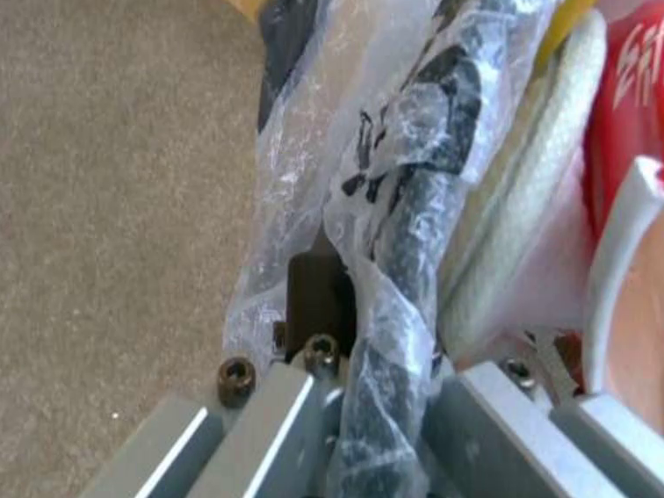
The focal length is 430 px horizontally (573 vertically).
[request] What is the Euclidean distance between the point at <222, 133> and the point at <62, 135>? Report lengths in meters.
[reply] 0.177 m
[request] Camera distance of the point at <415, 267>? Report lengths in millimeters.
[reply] 92 mm
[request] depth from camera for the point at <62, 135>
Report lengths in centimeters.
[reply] 45.2 cm
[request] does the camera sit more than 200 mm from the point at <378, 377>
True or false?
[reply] false
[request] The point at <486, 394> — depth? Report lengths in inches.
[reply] 3.4 in
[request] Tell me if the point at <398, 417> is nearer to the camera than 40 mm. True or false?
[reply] false
